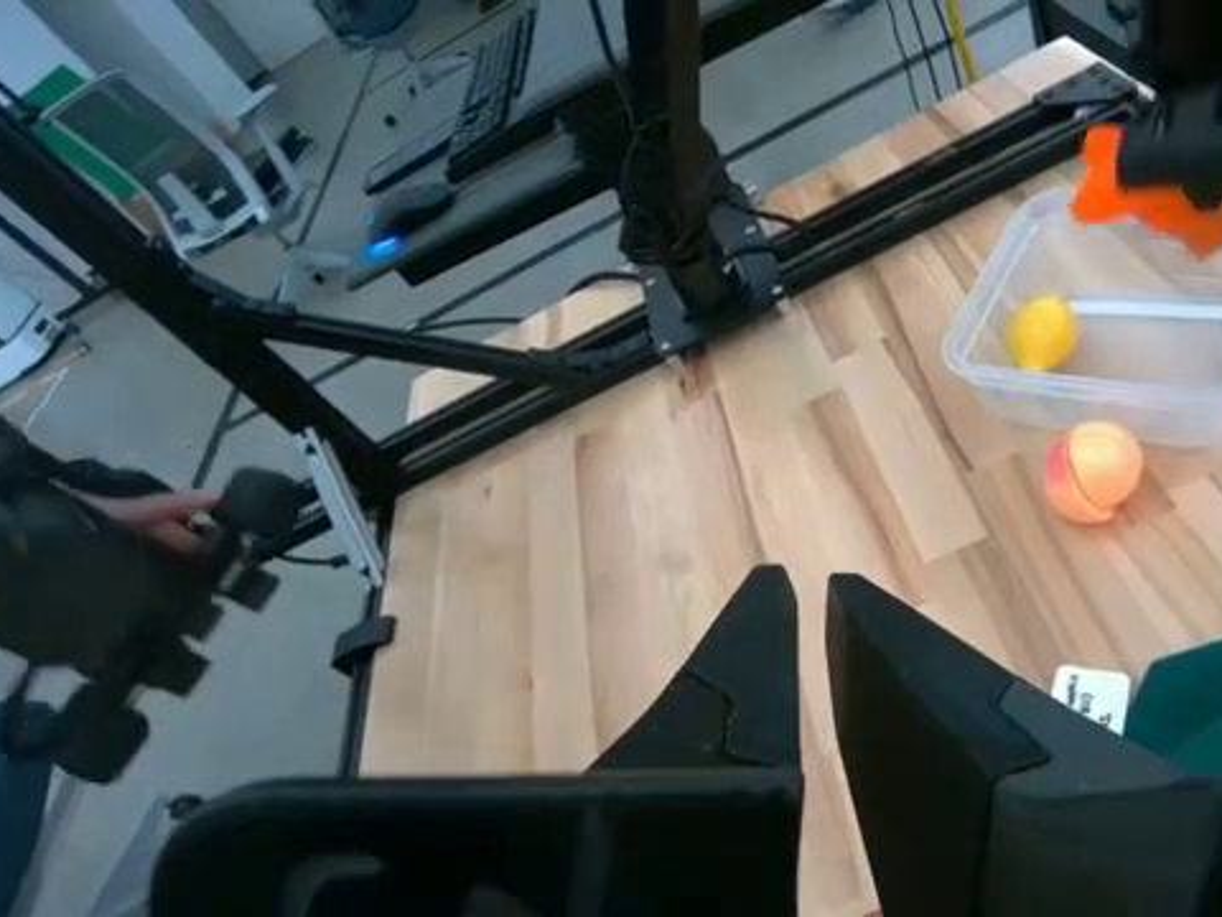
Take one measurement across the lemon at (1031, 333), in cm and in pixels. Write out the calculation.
True size ~ 4.1 cm
Edge pixels: (1006, 333), (1075, 333)
Size in pixels = 1075 - 1006 = 69 px
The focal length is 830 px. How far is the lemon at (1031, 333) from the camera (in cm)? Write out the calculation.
Distance = focal length * true size / size in pixels = 830 * 4.1 / 69 = 49.3 cm
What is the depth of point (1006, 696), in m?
0.07
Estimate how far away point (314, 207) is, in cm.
360.3
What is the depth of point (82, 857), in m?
1.94
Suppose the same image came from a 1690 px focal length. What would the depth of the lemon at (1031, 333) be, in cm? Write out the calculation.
Distance = focal length * true size / size in pixels = 1690 * 4.1 / 69 = 100.4 cm
